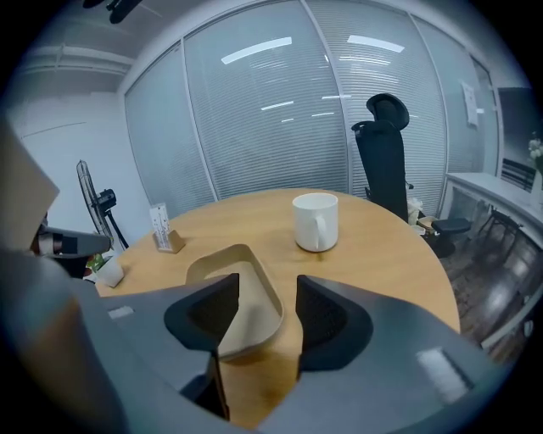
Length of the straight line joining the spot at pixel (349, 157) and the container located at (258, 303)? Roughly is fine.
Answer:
~943 mm
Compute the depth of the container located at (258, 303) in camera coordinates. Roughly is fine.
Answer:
~152 mm
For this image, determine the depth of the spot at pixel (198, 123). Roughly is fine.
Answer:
~802 mm
